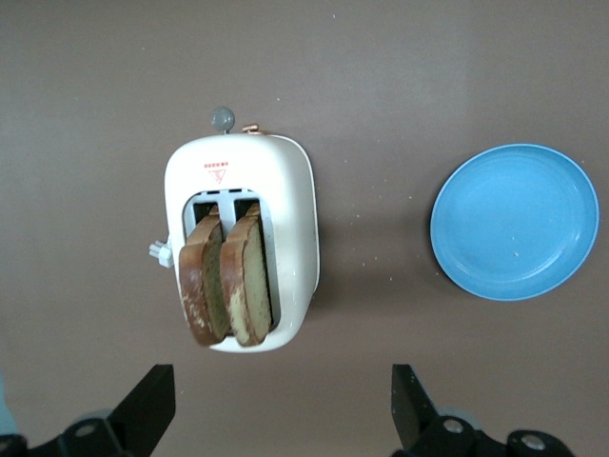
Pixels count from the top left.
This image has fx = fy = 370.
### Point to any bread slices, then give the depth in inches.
(226, 278), 11.5 in

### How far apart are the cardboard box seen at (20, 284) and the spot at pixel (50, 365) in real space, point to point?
No cardboard box in view

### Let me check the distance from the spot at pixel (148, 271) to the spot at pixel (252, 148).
Around 12.4 in

